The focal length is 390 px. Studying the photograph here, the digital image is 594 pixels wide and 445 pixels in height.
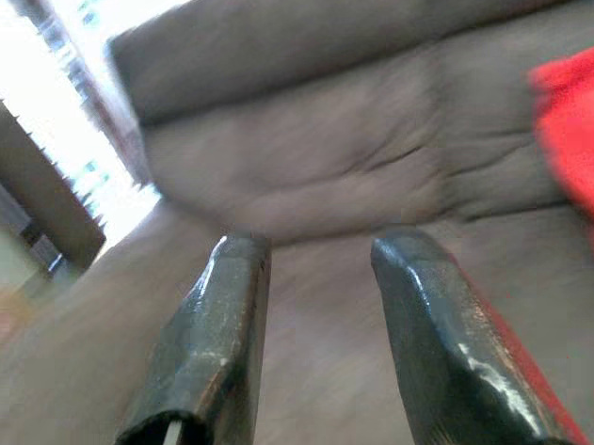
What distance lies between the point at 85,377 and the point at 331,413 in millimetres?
331

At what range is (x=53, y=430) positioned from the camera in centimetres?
45.7

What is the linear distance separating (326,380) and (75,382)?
0.33 m

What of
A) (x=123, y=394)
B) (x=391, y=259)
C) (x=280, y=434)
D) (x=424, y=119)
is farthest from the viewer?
(x=424, y=119)

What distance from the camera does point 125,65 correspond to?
31.84 inches

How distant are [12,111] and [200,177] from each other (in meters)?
0.86

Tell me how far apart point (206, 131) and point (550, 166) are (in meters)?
0.65

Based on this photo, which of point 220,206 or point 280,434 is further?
point 220,206

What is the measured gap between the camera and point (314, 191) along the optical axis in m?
0.77

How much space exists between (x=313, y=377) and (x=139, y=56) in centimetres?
71.5

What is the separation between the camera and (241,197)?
0.82 metres

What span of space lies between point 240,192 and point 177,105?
0.759ft

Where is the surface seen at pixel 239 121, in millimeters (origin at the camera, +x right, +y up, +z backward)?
(-120, 210, -797)

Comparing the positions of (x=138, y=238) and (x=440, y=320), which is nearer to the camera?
(x=440, y=320)

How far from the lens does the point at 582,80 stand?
1.840 feet

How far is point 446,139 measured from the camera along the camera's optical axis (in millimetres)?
687

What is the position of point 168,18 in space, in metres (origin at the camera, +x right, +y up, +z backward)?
(-0.259, 0.410, -0.761)

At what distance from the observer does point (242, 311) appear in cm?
6.2

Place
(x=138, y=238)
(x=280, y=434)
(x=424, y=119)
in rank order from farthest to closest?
(x=138, y=238) → (x=424, y=119) → (x=280, y=434)

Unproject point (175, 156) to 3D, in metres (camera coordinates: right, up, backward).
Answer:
(-0.265, 0.144, -0.835)

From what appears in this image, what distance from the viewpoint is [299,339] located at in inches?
21.49

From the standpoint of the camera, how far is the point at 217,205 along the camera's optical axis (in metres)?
0.83

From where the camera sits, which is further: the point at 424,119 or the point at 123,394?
the point at 424,119
